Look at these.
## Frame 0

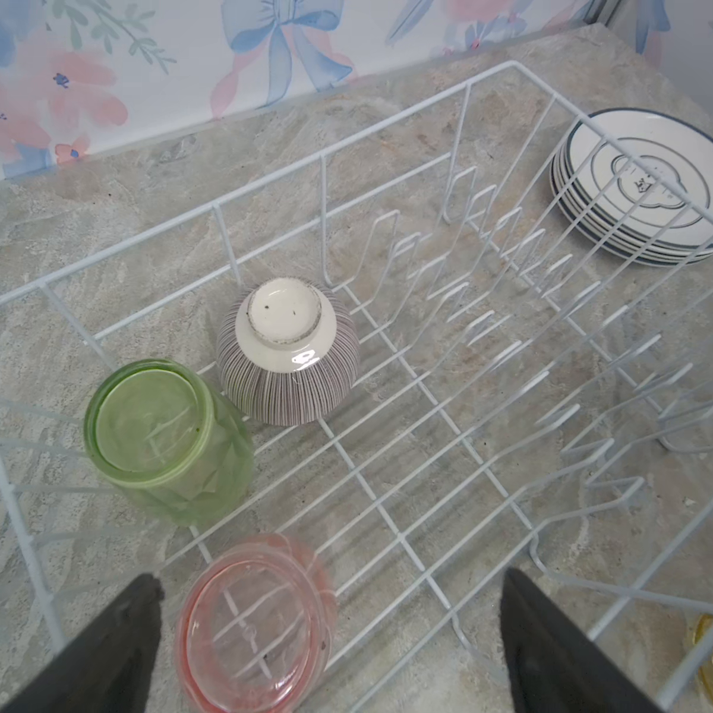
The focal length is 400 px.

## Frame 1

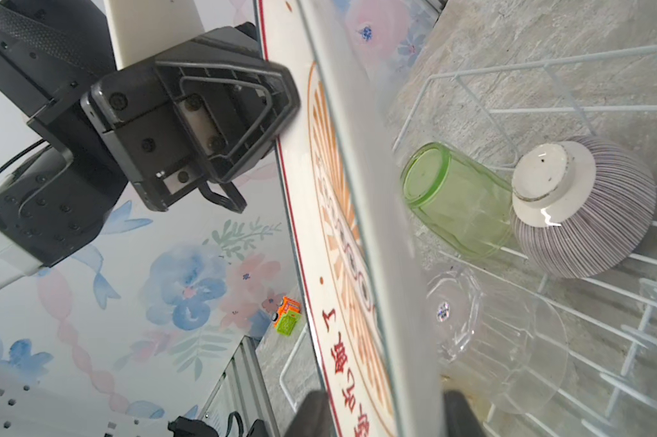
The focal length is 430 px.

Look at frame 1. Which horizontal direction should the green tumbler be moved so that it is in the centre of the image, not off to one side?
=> left
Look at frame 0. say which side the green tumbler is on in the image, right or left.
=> left
